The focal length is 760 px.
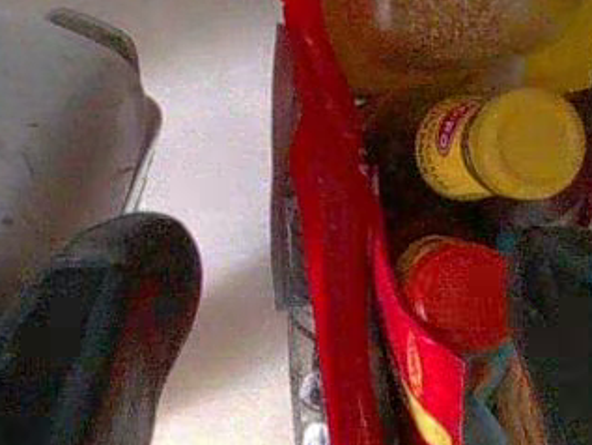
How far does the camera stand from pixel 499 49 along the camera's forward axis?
0.598ft

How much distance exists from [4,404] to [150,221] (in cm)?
3.0

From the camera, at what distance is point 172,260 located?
0.085m

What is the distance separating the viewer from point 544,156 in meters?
0.148

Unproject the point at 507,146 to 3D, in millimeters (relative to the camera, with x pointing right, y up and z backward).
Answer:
(41, 15, -148)

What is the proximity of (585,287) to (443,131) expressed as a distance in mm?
88

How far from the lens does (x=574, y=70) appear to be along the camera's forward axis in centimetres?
18.7

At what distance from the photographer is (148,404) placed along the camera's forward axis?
7.9cm

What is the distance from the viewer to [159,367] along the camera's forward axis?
8.2 cm

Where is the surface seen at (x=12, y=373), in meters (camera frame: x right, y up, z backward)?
(-0.024, -0.012, -0.063)

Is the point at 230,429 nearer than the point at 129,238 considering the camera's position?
No

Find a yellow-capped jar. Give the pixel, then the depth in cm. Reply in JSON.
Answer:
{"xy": [525, 141], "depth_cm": 14.8}

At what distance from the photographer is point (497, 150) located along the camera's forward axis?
5.85 inches

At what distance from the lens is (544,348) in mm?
90

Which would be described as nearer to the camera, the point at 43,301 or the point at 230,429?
the point at 43,301

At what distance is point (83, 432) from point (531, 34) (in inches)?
5.99

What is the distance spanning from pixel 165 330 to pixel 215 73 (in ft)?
1.474
